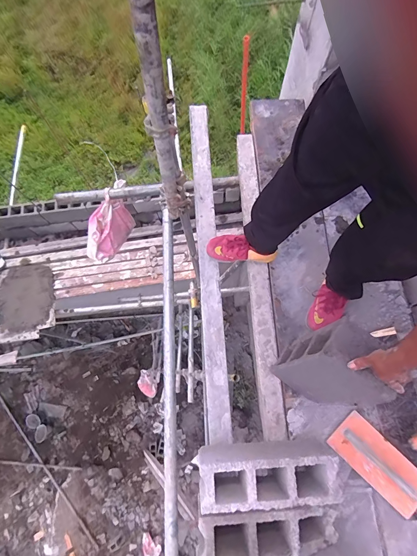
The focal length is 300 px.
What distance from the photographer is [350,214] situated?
1.35m

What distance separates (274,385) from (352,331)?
44.8cm

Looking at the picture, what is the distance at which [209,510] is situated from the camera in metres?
0.84

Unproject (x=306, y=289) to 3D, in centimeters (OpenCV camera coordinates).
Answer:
(41.2, 4.9, 126.1)

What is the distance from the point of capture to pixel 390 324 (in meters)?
1.20

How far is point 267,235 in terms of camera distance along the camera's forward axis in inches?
37.92

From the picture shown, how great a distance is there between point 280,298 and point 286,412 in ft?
1.41

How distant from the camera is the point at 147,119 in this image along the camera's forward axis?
83.2 cm

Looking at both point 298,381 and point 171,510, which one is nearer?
point 298,381

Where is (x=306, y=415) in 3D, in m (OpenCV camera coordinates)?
(0.361, 0.506, 1.111)

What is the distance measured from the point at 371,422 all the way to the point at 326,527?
378mm

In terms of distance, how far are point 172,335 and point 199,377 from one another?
1674mm

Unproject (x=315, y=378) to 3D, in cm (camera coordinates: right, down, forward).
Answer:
(31.8, 29.6, 89.3)

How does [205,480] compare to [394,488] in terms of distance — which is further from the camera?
[394,488]

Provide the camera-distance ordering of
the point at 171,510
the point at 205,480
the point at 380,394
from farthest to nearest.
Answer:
the point at 171,510 > the point at 205,480 > the point at 380,394

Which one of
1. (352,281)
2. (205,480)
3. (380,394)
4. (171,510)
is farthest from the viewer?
(171,510)

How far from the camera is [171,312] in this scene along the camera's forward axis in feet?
4.29

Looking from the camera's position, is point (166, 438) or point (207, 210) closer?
point (166, 438)

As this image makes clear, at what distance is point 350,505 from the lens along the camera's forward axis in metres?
1.02

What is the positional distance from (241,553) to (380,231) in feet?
3.14

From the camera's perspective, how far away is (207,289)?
3.968 feet

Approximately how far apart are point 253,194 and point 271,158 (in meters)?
0.23

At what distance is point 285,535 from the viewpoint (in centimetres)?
86.8
